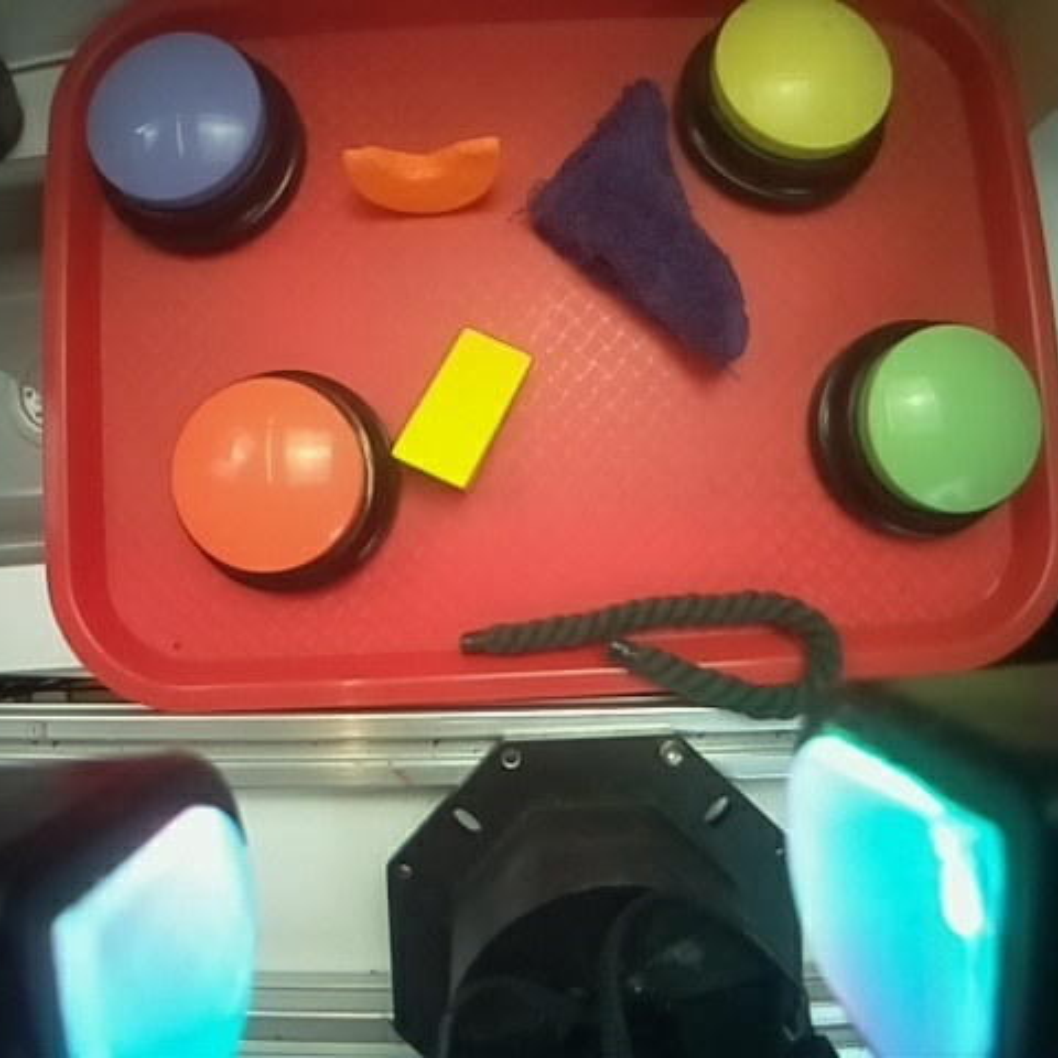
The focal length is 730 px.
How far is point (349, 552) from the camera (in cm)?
27.1
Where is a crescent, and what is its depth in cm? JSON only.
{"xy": [424, 173], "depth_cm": 27.9}
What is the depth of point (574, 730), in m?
0.282
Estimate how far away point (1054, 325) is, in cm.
29.2
